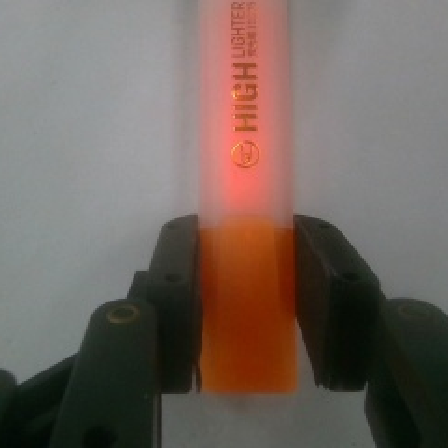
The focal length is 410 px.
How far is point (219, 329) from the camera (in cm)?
8.1
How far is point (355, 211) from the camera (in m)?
0.116
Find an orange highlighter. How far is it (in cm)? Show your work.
Pixel: (247, 269)
Endpoints: (200, 197), (290, 196)
Size in the image = √((290 − 200)² + (197 − 196)²) = 90 px
Real size ≈ 1.9 cm
Distance = focal length × real size ÷ size in the image = 410 × 1.9 ÷ 90 = 8.7 cm
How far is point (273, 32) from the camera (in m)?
0.091
